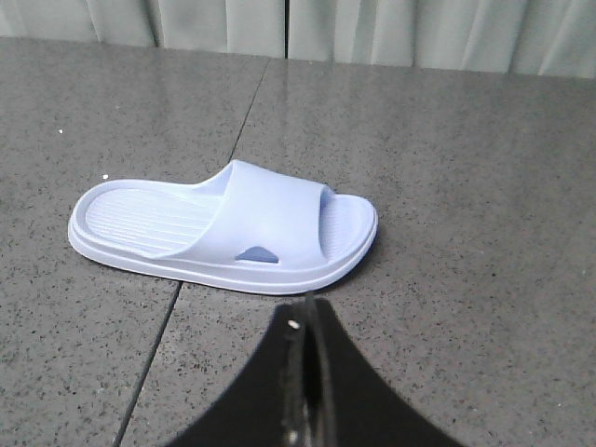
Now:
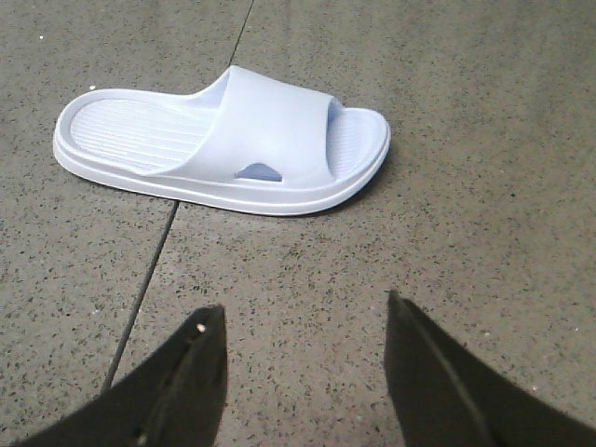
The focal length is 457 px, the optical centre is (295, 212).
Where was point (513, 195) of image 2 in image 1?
[494, 274]
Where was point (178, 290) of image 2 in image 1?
[179, 368]
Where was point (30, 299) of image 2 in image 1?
[39, 378]
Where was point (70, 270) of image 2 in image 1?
[78, 349]
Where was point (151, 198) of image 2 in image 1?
[156, 279]
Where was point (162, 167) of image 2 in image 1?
[169, 250]
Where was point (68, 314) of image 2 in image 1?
[74, 392]
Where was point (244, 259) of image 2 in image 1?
[242, 337]
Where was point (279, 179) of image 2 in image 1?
[276, 260]
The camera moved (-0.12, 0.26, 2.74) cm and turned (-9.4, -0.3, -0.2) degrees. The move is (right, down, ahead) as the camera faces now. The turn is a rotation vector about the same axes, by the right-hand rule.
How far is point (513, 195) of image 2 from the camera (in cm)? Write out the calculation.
In image 1: (494, 274)
Lens distortion: small
With the camera's turn undone = (494, 274) rotated by (9.4, 0.3, 0.2) degrees = (495, 199)
Parallax in x = 495 − 513 = -18 px
Pixels from centre = 495 − 295 = 200 px
Depth = (focal length × move right − pixels from centre × move ahead) ÷ parallax = (457 × (-0.12) − 200 × 2.74) ÷ (-18) = (-54.84 − 548) ÷ (-18) = -602.84 ÷ (-18) = 33.5 cm
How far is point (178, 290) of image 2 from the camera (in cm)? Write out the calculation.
In image 1: (179, 368)
Lens distortion: small
With the camera's turn undone = (179, 368) rotated by (9.4, 0.3, 0.2) degrees = (186, 288)
Parallax in x = 186 − 178 = 8 px, too small to triangulate
Estimated depth ≈ 27.7 cm
